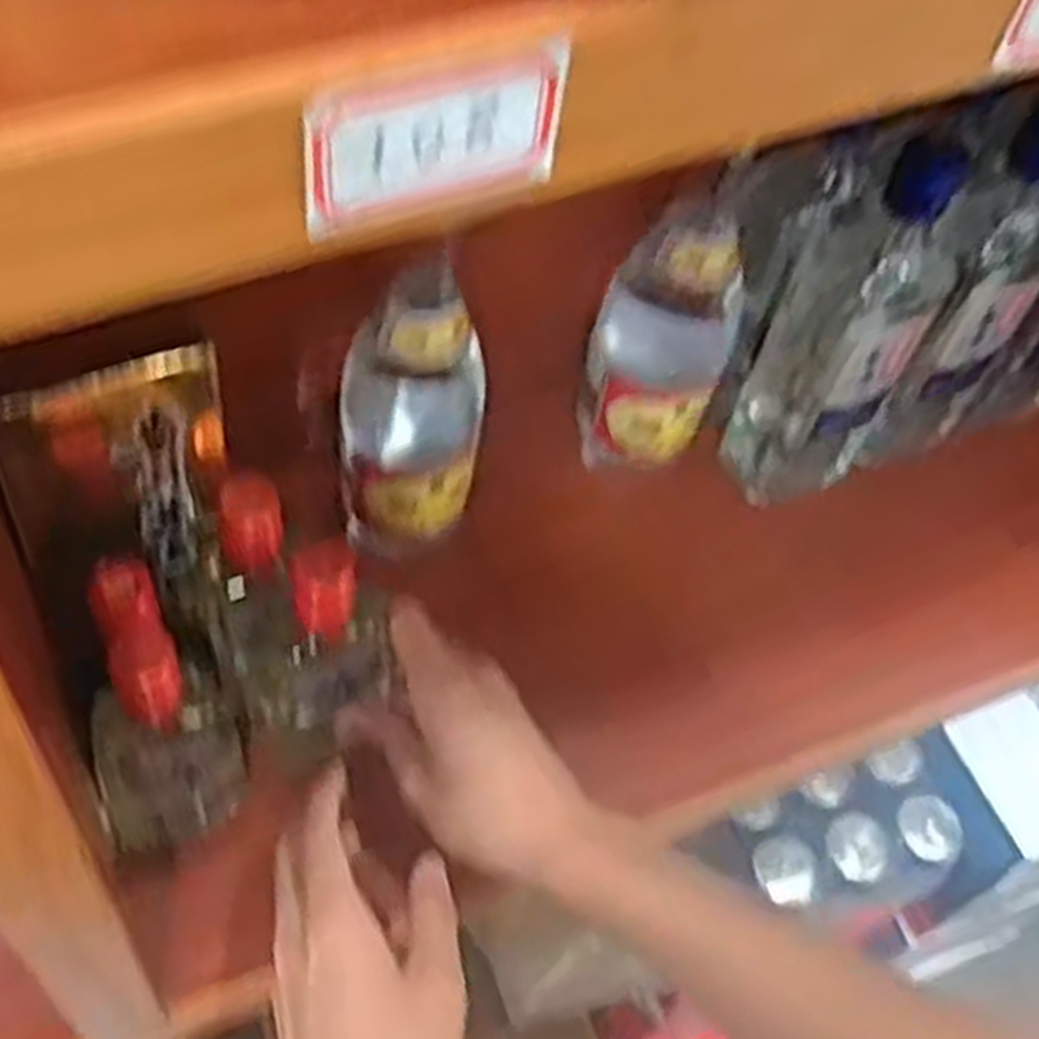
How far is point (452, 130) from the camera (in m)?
0.19
